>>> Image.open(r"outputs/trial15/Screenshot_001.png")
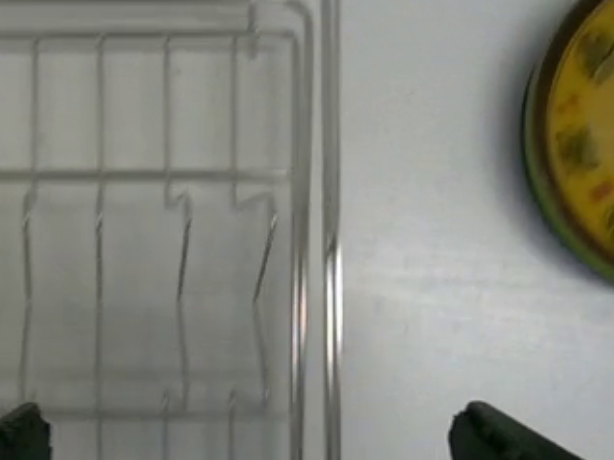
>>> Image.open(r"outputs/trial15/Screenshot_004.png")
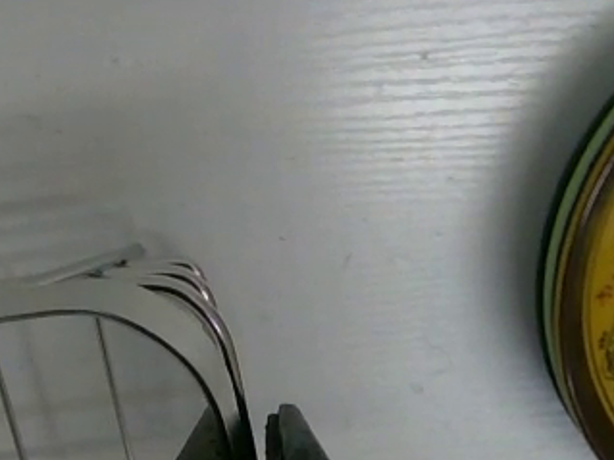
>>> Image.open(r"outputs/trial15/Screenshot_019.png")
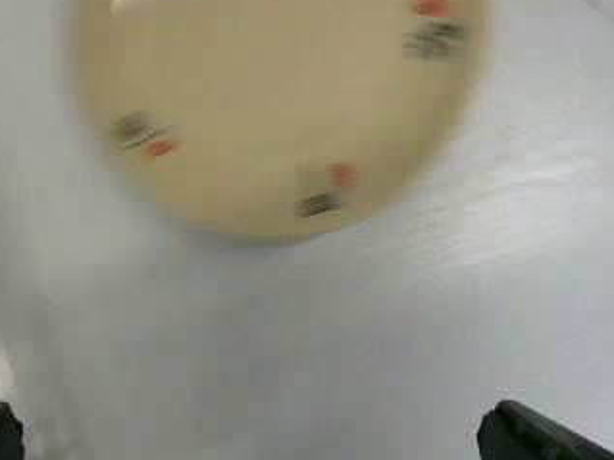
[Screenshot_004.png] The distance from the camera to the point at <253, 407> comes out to 223 mm.
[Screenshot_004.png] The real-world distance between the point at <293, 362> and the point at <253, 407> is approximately 19 mm.
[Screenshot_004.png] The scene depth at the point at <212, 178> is 207 mm.
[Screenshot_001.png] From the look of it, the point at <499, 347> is 358 mm from the camera.
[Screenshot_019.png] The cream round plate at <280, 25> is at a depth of 292 mm.
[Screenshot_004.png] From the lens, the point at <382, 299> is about 217 mm away.
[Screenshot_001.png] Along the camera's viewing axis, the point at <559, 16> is 369 mm out.
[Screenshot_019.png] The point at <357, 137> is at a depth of 289 mm.
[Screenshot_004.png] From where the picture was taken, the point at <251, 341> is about 218 mm away.
